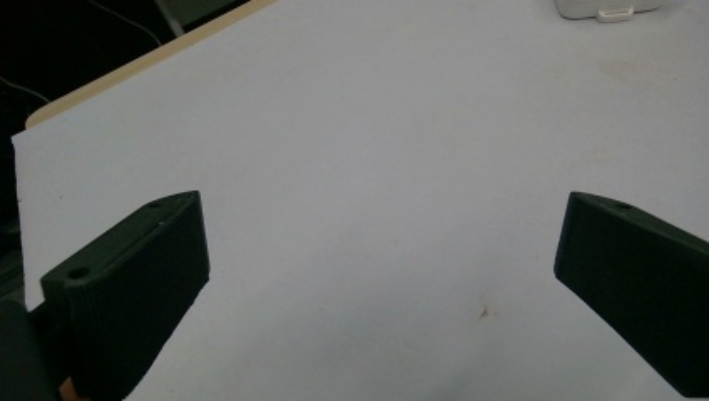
> Tell me which of the spot at 44,151 and the spot at 659,62 sits nearer to the lens. Reply in plain English.
When the spot at 44,151 and the spot at 659,62 are compared by distance to the camera, the closer is the spot at 659,62.
> How far does the camera sit from the spot at 326,216, in cm? Reply in plain English.
The distance between the camera and the spot at 326,216 comes out to 21.1 centimeters.
> Taking the spot at 417,229 as the closer one, how much farther is the spot at 233,37, in cm? Reply in plain English.
The camera's distance to the spot at 233,37 is greater than its distance to the spot at 417,229 by 18.4 centimeters.
> i need the depth for the spot at 249,177
Give it in cm. Reply in plain English.
The camera depth at the spot at 249,177 is 24.4 centimeters.
> What is the distance between the camera and the spot at 241,142, in cm? Reply in plain English.
The z-distance from the camera to the spot at 241,142 is 26.8 centimeters.
> Give an estimate of the distance between the spot at 241,142 and the spot at 417,229. Give it in cm. Reply in plain English.
In the real scene, the spot at 241,142 and the spot at 417,229 are separated by 15.0 centimeters, point to point.
